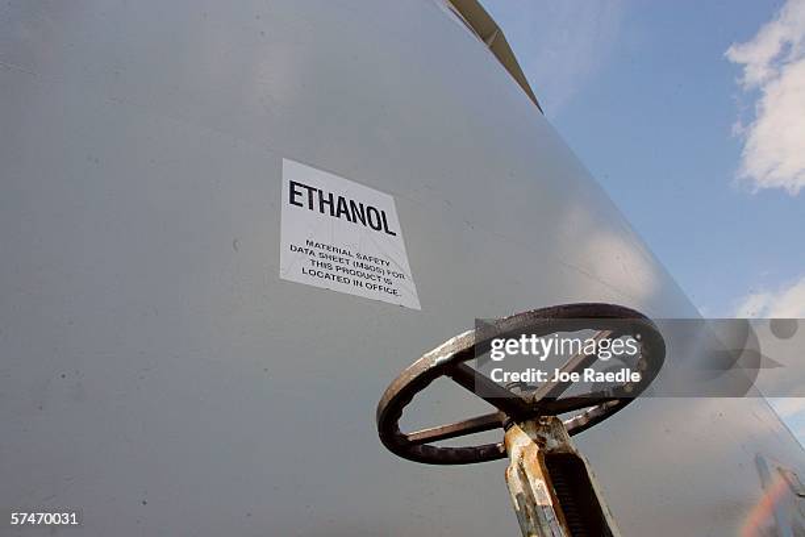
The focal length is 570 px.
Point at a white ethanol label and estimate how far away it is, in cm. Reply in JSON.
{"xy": [342, 237], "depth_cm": 109.2}
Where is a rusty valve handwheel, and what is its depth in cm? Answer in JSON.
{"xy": [509, 399], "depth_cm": 64.0}
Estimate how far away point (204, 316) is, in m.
0.875
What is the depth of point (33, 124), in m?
0.901
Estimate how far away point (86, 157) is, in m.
0.915
